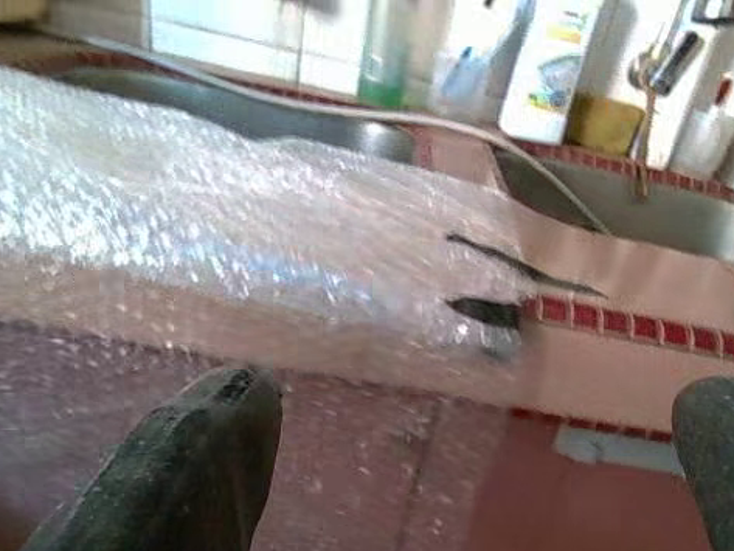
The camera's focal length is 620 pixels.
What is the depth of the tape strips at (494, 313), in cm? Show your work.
Actual size ≈ 4.2 cm
Edge pixels: (449, 306), (520, 317)
Apparent size = √((520 - 449)² + (317 - 306)²) = 72 px
Distance = focal length × actual size / apparent size = 620 × 4.2 / 72 = 36.2 cm
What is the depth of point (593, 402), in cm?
39.7
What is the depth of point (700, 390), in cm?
9.7
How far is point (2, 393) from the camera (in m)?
0.400
